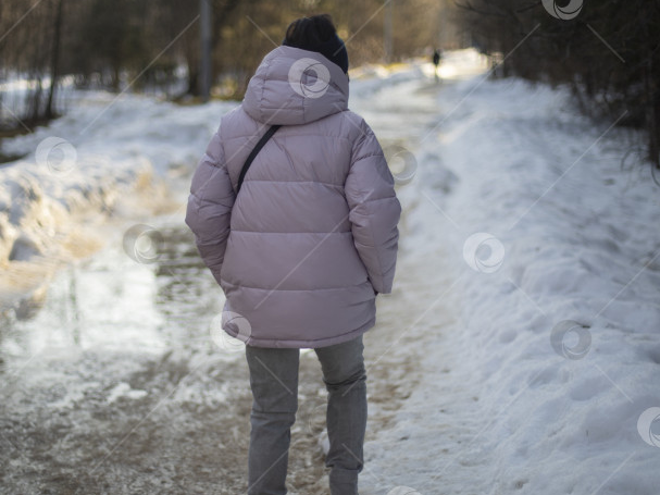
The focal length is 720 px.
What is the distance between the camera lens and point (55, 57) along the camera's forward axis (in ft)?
58.4

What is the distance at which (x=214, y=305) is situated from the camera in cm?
592

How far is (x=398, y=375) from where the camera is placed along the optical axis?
4.59 meters

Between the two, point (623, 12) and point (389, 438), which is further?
point (623, 12)

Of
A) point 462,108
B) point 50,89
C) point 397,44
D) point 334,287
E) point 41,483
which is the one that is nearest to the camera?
point 334,287

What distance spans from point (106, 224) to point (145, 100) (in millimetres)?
16249

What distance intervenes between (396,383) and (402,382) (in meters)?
0.04

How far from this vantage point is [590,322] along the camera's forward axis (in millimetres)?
4440

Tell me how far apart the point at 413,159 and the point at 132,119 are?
884cm

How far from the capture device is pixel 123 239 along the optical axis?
26.1 ft

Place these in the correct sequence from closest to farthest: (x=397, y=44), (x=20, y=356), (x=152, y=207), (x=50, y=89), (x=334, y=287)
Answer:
(x=334, y=287)
(x=20, y=356)
(x=152, y=207)
(x=50, y=89)
(x=397, y=44)

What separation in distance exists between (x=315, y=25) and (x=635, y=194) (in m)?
7.76

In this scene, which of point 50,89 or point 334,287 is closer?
point 334,287

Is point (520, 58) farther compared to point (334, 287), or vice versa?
point (520, 58)

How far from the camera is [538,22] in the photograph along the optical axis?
759 cm

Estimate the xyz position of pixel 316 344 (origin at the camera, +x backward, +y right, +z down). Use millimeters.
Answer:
(-2653, -49, 360)

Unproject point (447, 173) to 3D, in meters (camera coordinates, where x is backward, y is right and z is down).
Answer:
(-10.40, 1.68, -1.06)

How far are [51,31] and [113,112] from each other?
8.47 ft

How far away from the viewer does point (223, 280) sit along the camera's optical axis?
2.80 meters

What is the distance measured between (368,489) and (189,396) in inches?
55.3

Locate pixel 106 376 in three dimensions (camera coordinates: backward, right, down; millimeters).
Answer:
(-4448, -1419, 820)

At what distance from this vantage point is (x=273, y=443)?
2.75m

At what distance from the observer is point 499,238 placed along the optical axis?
6.61 metres
